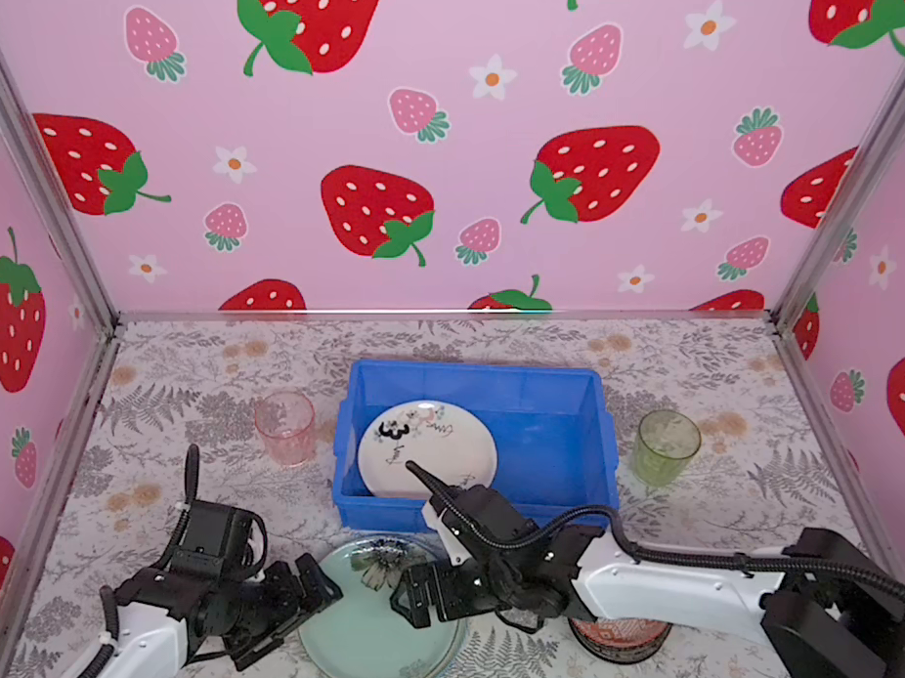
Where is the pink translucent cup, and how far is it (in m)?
(287, 427), 1.089 m
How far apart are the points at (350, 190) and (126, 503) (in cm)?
56.4
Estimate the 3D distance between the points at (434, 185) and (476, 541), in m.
0.605
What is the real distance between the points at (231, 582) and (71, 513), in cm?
40.8
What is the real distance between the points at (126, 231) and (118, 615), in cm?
73.2
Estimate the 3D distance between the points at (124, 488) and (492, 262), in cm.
67.7
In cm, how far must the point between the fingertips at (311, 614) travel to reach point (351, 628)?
5.3
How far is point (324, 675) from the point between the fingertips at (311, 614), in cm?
7.2
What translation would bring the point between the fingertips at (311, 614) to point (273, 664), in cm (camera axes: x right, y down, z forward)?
-4.9, 6.6, 1.6
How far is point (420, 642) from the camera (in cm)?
85.6
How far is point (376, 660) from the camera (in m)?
0.846
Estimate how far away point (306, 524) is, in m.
0.988
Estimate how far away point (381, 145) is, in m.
1.030
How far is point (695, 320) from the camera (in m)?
1.240
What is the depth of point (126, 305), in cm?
125.4
